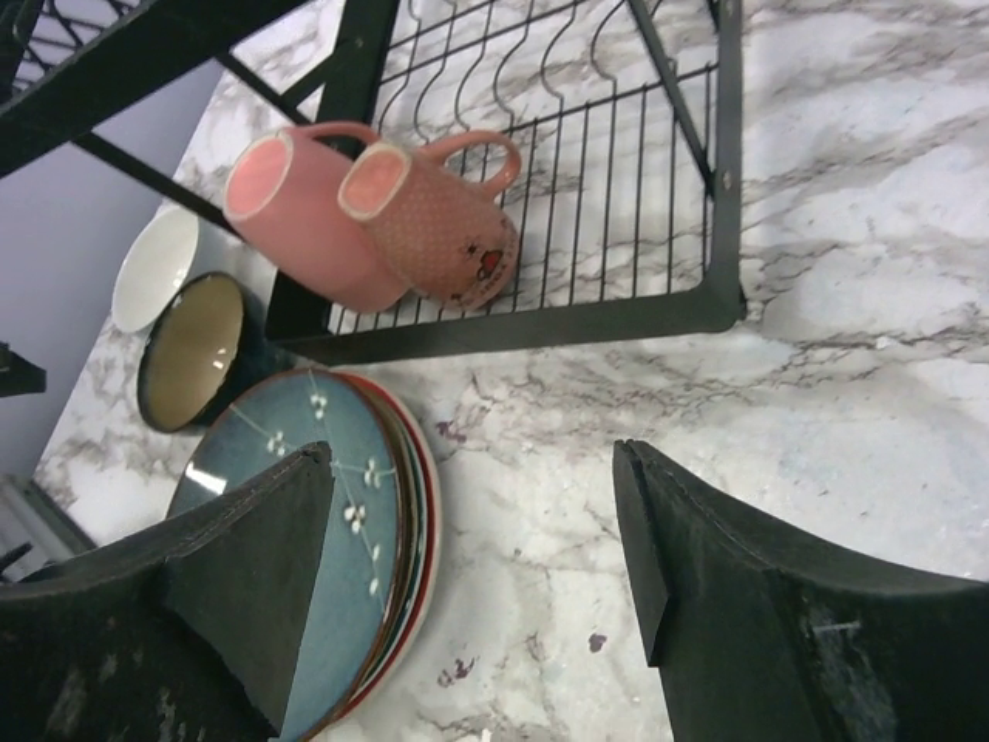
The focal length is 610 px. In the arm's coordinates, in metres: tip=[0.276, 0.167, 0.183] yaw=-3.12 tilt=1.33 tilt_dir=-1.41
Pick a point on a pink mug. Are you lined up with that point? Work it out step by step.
Pink mug: pixel (438, 224)
Where the gripper would land if it went straight down: (675, 541)
Error right in the picture ~ -0.073 m
Error up in the picture ~ 0.151 m
Picture right, in the arm's axes = (cos(yaw), sin(yaw)) = (cos(-3.12), sin(-3.12)) = (-1.000, -0.022)
Picture up, in the arm's axes = (-sin(yaw), cos(yaw)) = (0.022, -1.000)
Move = error right * picture right + error up * picture up = -0.073 * (-1.000, -0.022) + 0.151 * (0.022, -1.000) = (0.076, -0.149) m
Goal = tip + move = (0.276, 0.167) + (0.076, -0.149) = (0.352, 0.018) m
Distance to move = sqrt(0.076**2 + (-0.149)**2) = 0.167 m
Lined up (within 0.02 m)? 0.167 >= 0.02, so no
